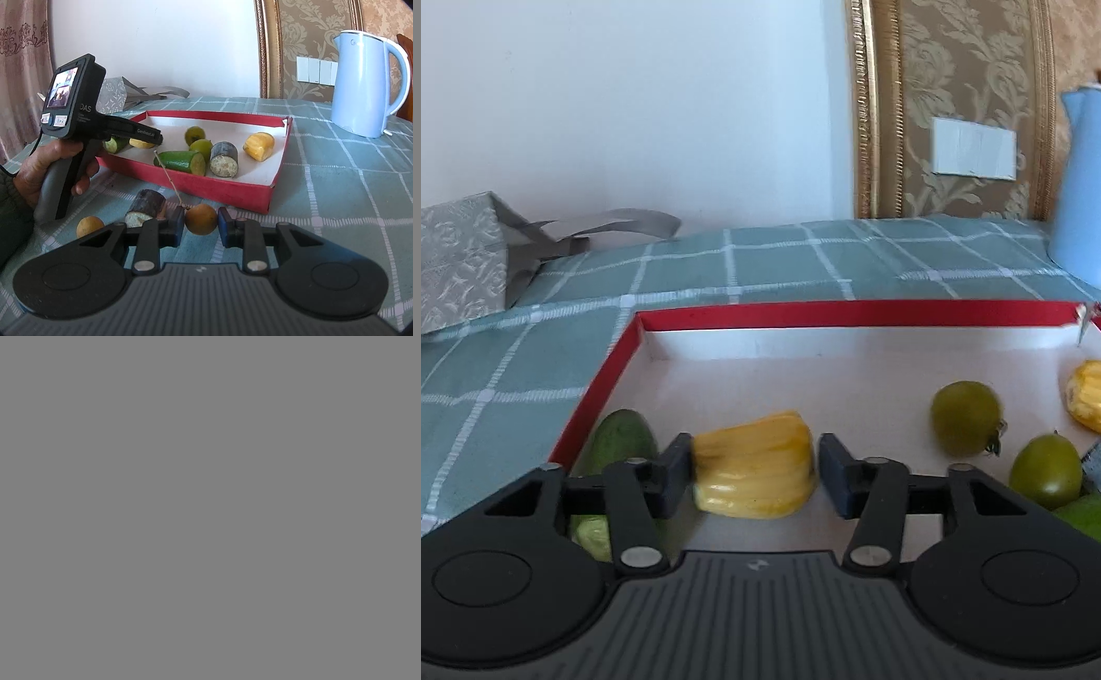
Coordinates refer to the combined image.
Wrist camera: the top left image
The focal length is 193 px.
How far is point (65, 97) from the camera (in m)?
0.153
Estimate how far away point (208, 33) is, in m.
0.643
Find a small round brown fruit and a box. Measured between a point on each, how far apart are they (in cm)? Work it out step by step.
Small round brown fruit: at (201, 219), depth ~ 12.4 cm
Box: at (232, 192), depth ~ 17.9 cm
Offset in the image plane ~ 3.1 cm
Depth offset = 17.9 - 12.4 = 5.5 cm
Straight-line distance = sqrt(offset in the image plane**2 + depth offset**2) = sqrt(3.1**2 + 5.5**2) = 6.3 cm
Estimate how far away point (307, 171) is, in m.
0.232
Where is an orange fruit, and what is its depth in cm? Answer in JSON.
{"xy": [89, 226], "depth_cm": 15.6}
